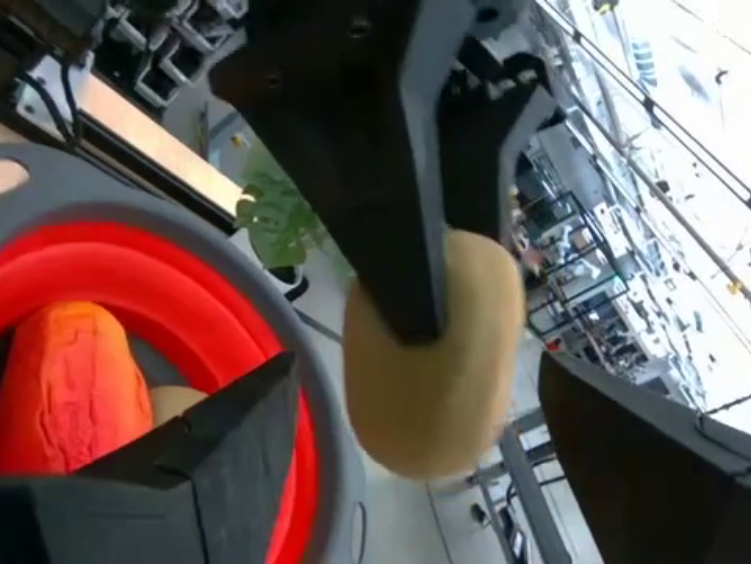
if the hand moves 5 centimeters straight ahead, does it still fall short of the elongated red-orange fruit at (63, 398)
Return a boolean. true
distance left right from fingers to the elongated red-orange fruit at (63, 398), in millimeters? left 124 millimeters
